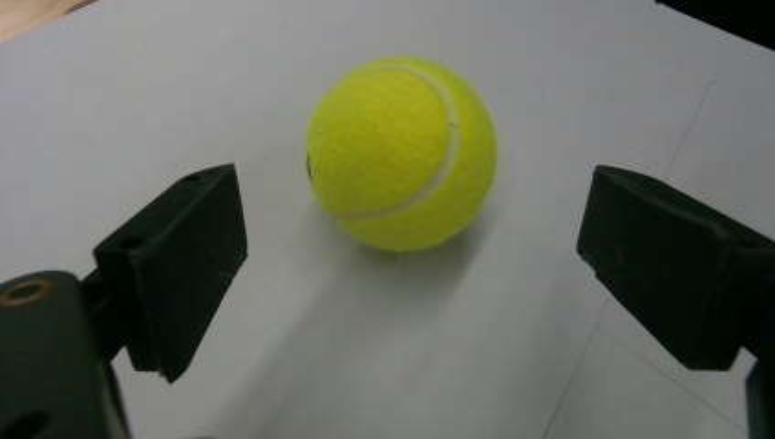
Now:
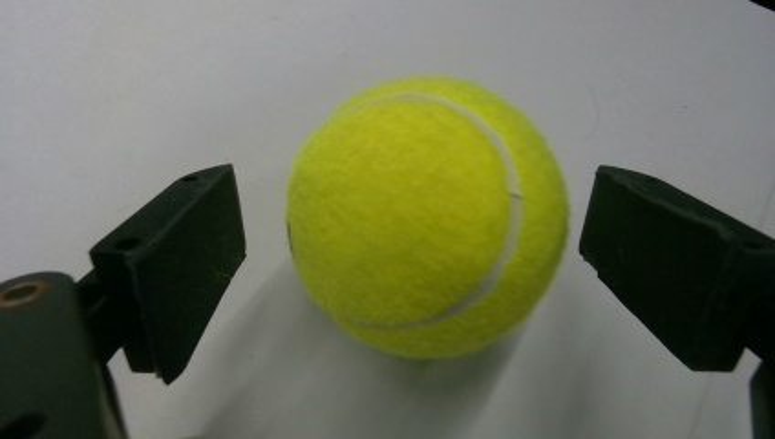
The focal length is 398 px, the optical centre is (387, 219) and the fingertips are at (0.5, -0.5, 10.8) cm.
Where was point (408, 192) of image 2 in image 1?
[385, 120]
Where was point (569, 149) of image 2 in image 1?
[518, 124]
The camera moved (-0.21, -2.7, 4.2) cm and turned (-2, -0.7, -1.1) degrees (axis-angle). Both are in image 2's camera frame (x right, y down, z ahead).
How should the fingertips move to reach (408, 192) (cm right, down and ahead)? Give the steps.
In image 1: (385, 120)
Lens distortion: small
Without the rotation = (385, 120) rotated by (2, 0.7, 1.1) degrees = (392, 105)
Disparity in y = 105 - 192 = -87 px
Pixels from centre = 105 - 219 = -114 px
Depth = (focal length × move down - pixels from centre × move ahead) / disparity = (398 × (-2.7) - (-114) × 4.2) / (-87) = (-1074.6 - (-478.8)) / (-87) = -595.8 / (-87) = 6.8 cm
Right of the camera = (x - centre x) × depth / focal length = (408 - 387) × 6.8 / 398 = 0.4 cm
Down from the camera = (y - centre y) × depth / focal length = (192 - 219) × 6.8 / 398 = -0.5 cm
From the fingertips = (right, down, depth) - fingertips = (0.4, -0.5, 6.8) - (0.5, -0.5, 10.8) = (-0.1, 0.0, -4.0) cm
Would the fingertips close on that exact spot? maybe
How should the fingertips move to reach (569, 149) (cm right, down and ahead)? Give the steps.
In image 1: (518, 124)
Lens distortion: small
Without the rotation = (518, 124) rotated by (2, 0.7, 1.1) degrees = (527, 111)
Disparity in x = 527 - 569 = -42 px
Pixels from centre = 527 - 387 = 140 px
Depth = (focal length × move right - pixels from centre × move ahead) / disparity = (398 × (-0.21) - 140 × 4.2) / (-42) = (-83.58 - 588) / (-42) = -671.58 / (-42) = 16.0 cm
Right of the camera = (x - centre x) × depth / focal length = (569 - 387) × 16.0 / 398 = 7.3 cm
Down from the camera = (y - centre y) × depth / focal length = (149 - 219) × 16.0 / 398 = -2.8 cm
From the fingertips = (right, down, depth) - fingertips = (7.3, -2.8, 16.0) - (0.5, -0.5, 10.8) = (6.8, -2.3, 5.2) cm
Would the fingertips close on that exact spot? no
